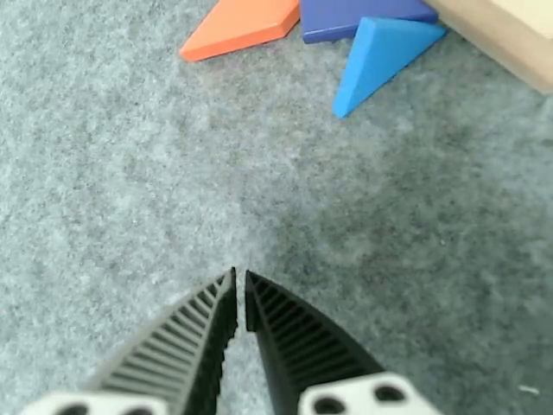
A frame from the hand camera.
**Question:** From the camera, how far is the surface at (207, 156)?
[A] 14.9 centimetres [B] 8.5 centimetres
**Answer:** [A]

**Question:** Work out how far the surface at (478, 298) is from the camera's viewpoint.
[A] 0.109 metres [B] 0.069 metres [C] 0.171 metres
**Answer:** [A]

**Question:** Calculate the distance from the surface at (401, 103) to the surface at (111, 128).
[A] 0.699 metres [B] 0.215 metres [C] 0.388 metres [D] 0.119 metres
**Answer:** [D]

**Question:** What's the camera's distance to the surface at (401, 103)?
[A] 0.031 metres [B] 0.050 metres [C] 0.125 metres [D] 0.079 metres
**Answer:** [C]

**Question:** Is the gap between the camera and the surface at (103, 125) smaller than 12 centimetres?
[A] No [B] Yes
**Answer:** [A]

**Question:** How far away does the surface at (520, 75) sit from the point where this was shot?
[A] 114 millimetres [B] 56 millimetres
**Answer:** [A]

